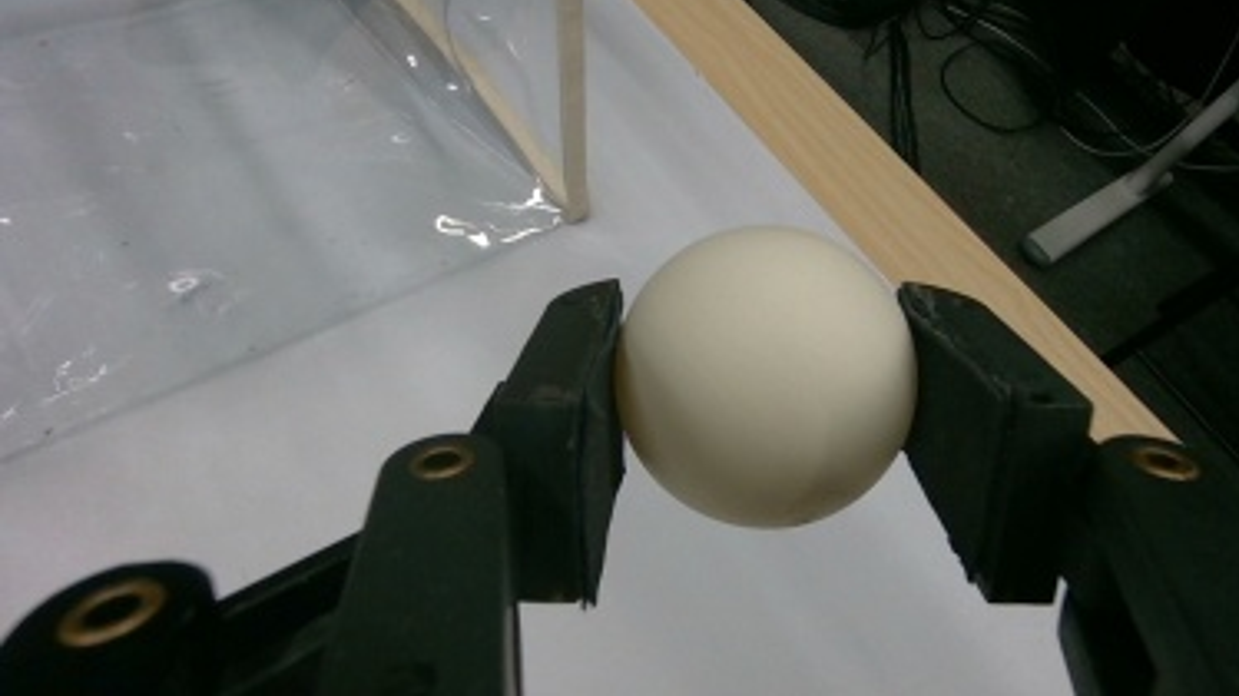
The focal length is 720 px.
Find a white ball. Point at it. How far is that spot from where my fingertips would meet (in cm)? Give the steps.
Where the fingertips would meet: pixel (758, 339), depth ≈ 11.2 cm
White ball: pixel (766, 359), depth ≈ 8.1 cm
Forward = object depth − fingertip depth = 8.1 − 11.2 = -3.1 cm
Right of the fingertips ≈ -0.1 cm
Down from the fingertips ≈ 0.0 cm
Distance = √(forward² + right² + down²) = √((-3.1)² + (-0.1)² + 0.0²) = 3.1 cm
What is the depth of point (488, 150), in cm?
35.6
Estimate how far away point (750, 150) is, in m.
0.397
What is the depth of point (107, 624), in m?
0.053
